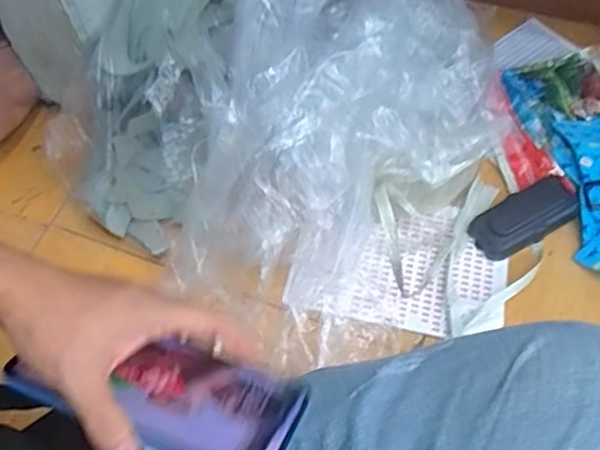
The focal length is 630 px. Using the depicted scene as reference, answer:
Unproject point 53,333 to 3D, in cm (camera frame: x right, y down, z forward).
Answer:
(-13.0, 5.7, 32.9)

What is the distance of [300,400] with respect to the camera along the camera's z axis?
359mm

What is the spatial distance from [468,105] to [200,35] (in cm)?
27.5

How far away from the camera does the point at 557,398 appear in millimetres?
374

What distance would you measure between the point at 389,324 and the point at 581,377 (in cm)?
23.9

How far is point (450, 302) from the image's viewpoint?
611 mm

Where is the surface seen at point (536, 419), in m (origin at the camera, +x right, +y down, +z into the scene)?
(0.139, 0.114, 0.371)

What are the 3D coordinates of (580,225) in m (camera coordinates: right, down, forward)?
(0.283, 0.000, 0.643)

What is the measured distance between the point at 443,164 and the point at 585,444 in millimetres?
305

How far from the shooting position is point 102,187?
0.647 m

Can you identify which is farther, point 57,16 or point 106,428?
point 57,16

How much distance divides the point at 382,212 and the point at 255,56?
0.657ft

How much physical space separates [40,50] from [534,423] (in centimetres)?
58.7

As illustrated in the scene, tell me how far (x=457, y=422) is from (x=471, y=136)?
317 mm

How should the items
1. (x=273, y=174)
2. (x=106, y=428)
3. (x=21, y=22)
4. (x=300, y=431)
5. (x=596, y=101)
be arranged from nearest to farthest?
(x=106, y=428)
(x=300, y=431)
(x=273, y=174)
(x=21, y=22)
(x=596, y=101)

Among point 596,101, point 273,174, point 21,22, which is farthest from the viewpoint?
point 596,101

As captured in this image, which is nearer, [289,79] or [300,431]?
[300,431]

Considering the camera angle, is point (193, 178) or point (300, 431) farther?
point (193, 178)

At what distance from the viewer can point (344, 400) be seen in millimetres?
404

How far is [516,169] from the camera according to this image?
2.236 ft

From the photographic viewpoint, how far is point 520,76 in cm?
73.2

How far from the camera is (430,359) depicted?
41.8 cm

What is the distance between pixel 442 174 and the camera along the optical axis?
0.603 m
